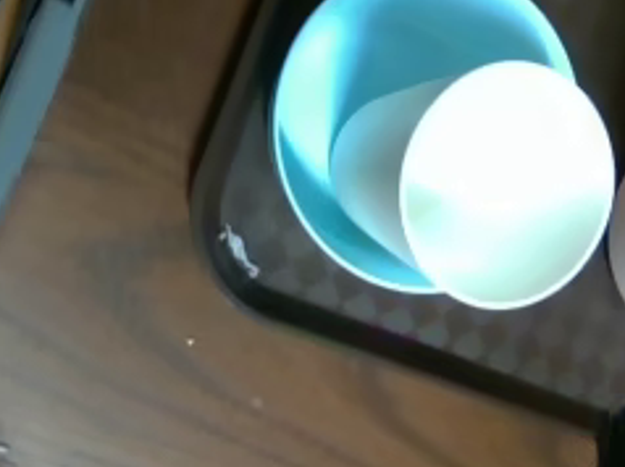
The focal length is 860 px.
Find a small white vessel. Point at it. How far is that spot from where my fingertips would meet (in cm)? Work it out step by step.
Where the fingertips would meet: pixel (186, 455), depth: about 9.5 cm
Small white vessel: pixel (502, 179), depth: about 27.0 cm
Ahead = object depth - fingertip depth = 27.0 - 9.5 = 17.5 cm
Right of the fingertips: about 9.8 cm
Down from the fingertips: about -2.5 cm
Distance = sqrt(ahead^2 + right^2 + down^2) = sqrt(17.5^2 + 9.8^2 + (-2.5)^2) = 20.2 cm
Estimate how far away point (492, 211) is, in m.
0.270
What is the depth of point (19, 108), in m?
0.219
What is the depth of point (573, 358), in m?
0.371
